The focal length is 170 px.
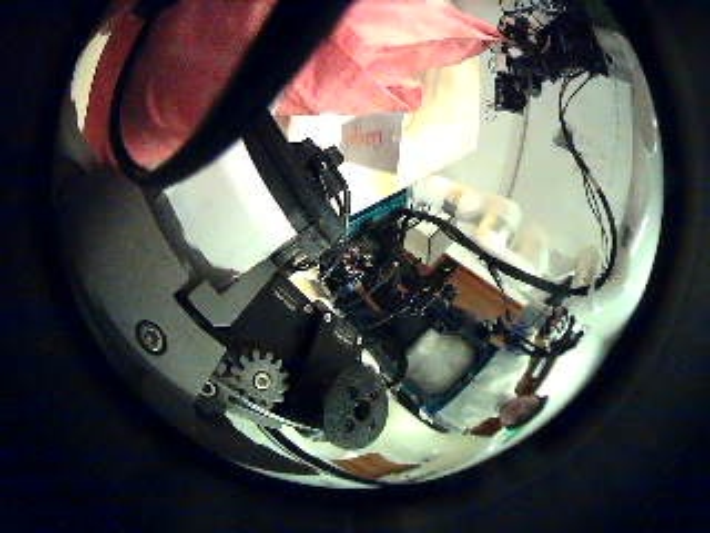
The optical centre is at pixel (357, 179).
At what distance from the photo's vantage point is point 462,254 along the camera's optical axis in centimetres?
136.5

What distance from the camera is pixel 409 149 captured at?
400 millimetres

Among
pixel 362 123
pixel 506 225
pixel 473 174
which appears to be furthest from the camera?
pixel 473 174

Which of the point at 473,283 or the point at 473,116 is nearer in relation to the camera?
the point at 473,116

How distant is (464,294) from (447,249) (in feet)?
1.542

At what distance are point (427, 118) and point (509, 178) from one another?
991 mm

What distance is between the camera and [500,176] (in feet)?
3.096

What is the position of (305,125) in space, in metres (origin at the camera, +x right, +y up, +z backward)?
(-0.083, 0.086, -0.251)

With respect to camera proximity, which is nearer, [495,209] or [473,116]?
[495,209]

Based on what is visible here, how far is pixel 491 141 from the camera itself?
33.37 inches

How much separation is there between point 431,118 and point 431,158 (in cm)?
11.8

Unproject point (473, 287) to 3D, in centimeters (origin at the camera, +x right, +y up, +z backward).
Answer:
(104.9, -97.3, -114.8)

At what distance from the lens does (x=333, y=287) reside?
23.81 inches

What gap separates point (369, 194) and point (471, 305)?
1.583 m

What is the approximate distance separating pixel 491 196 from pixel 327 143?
1.342 ft

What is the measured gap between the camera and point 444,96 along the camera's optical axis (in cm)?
41.0

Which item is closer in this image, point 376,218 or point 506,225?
point 506,225

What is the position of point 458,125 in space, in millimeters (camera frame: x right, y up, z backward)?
(336, 182, -494)

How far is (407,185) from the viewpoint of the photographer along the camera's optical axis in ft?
1.452

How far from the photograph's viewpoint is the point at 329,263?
45.2 centimetres

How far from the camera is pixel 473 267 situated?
1.198 m

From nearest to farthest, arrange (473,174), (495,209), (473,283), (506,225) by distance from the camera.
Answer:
(506,225) → (495,209) → (473,174) → (473,283)

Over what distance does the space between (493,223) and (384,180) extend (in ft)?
0.896
